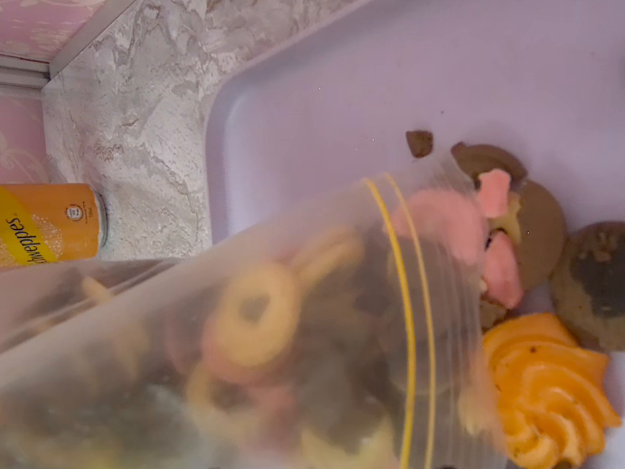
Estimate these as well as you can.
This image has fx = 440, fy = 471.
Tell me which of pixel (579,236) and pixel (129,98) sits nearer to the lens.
Pixel (579,236).

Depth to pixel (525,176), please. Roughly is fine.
13 cm.

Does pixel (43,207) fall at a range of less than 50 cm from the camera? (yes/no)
Yes.

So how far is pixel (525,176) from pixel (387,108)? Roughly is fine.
6 cm.

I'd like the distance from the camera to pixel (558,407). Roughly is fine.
11 cm.

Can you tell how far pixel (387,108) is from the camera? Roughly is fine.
16 cm.

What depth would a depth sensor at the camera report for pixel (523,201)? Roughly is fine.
12 cm.

